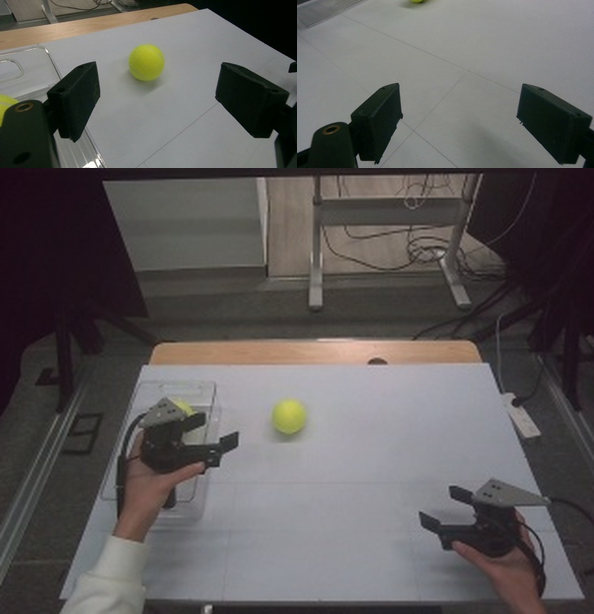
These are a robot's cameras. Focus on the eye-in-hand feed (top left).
sensor-to-ball at (146,62) distance: 24.9 cm.
the ball at (146,62) span across: 6.1 cm.
